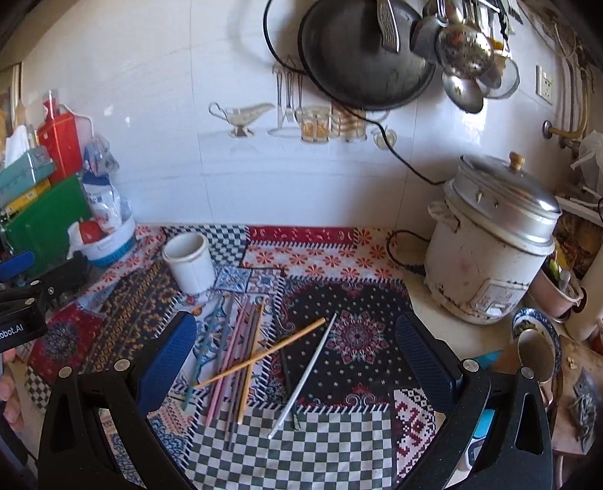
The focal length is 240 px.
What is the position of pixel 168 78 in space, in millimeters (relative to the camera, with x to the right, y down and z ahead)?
(-271, -347, 339)

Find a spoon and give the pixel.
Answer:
(535, 340)

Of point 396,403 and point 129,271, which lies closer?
point 396,403

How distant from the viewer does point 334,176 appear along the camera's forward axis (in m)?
0.47

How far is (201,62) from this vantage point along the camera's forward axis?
1.070 ft

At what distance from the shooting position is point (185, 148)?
43.8 centimetres

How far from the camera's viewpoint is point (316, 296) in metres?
0.43

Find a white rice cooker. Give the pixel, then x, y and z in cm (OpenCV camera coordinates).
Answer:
(489, 248), at (27.9, 0.4, 26.8)

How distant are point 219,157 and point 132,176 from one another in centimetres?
26.2

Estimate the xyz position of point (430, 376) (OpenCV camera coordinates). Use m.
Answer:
(0.051, 0.051, 0.072)

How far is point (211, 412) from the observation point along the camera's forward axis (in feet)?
0.80

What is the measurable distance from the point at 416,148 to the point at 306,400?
48.4 centimetres

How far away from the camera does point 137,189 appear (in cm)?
50.1

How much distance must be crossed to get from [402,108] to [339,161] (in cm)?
17.1

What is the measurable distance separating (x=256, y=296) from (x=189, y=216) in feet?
0.94

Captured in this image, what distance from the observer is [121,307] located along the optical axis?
0.38 m

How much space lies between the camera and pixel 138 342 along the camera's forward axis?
1.051 feet

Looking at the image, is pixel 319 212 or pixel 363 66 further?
pixel 319 212

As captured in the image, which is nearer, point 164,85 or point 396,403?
point 396,403
